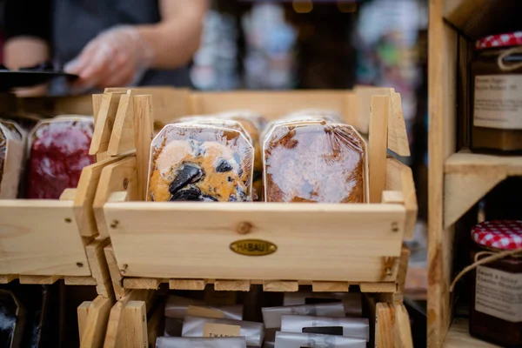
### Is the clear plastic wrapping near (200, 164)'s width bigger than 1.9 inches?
yes

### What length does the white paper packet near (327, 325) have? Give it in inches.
3.9 inches

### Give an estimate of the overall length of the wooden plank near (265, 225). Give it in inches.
11.4 inches

